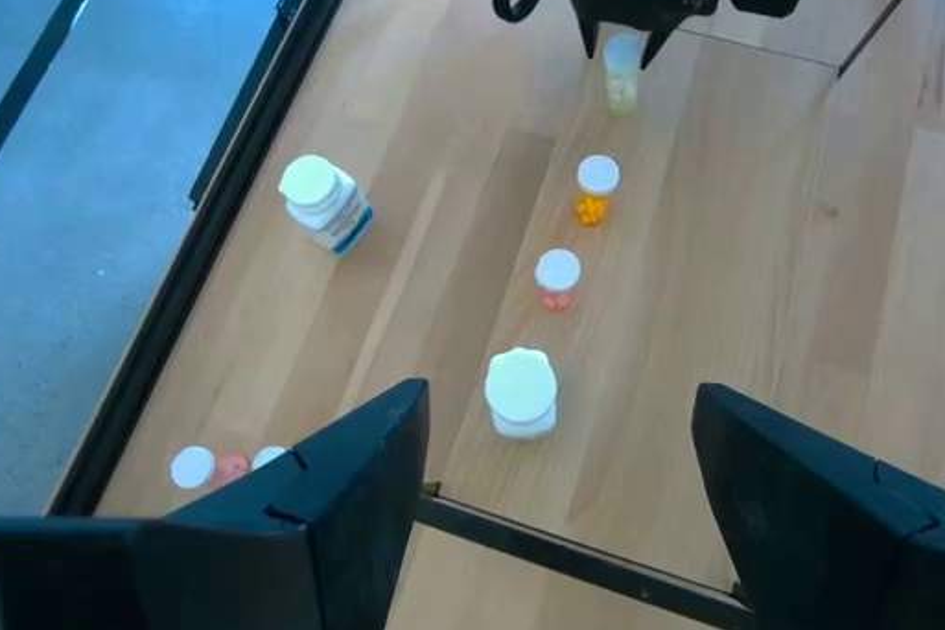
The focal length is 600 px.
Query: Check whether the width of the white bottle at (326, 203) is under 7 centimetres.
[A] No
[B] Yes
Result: [B] Yes
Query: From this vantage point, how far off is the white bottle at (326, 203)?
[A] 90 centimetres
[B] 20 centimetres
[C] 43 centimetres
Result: [C] 43 centimetres
